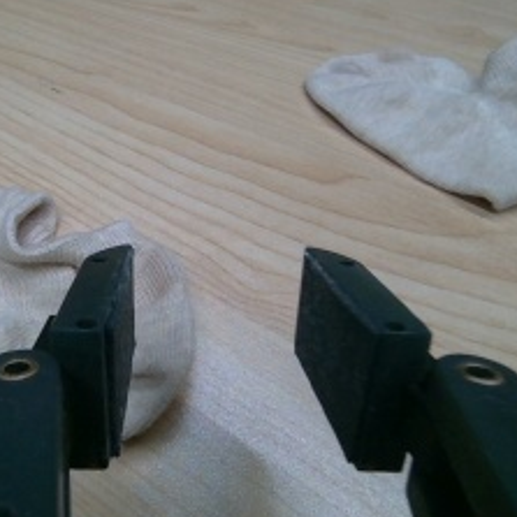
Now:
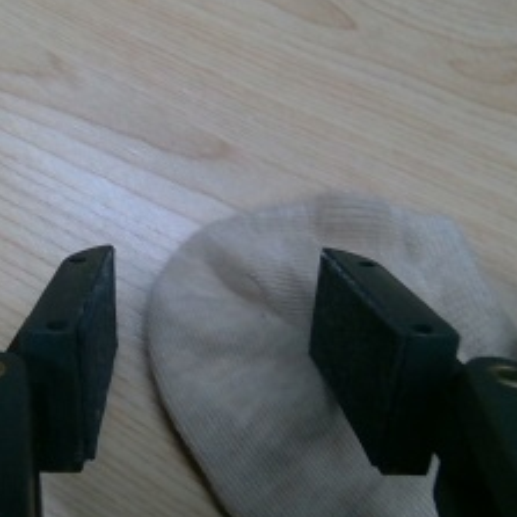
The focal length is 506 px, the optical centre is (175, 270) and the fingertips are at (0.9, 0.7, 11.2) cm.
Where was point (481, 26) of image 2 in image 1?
[451, 20]
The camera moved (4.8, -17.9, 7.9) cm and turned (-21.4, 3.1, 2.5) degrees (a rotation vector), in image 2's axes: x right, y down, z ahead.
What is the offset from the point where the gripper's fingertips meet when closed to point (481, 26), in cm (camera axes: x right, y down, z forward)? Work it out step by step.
In image 1: (451, 20)
Lens distortion: small
Corrected for the turn = (451, 20) rotated by (21.4, -3.1, -2.5) degrees = (481, -287)
Disparity in y = -287 - 26 = -313 px
Pixels from centre = -287 - 270 = -557 px
Depth = (focal length · move down - pixels from centre · move ahead) / disparity = (506 · (-17.9) - (-557) · 7.9) / (-313) = (-9057.4 - (-4400.3)) / (-313) = -4657.1 / (-313) = 14.9 cm
Right of the camera = (x - centre x) · depth / focal length = (481 - 175) · 14.9 / 506 = 9.0 cm
Down from the camera = (y - centre y) · depth / focal length = (26 - 270) · 14.9 / 506 = -7.2 cm
From the fingertips = (right, down, depth) - fingertips = (9.0, -7.2, 14.9) - (0.9, 0.7, 11.2) = (8.1, -7.9, 3.7) cm
Between the fingers? no
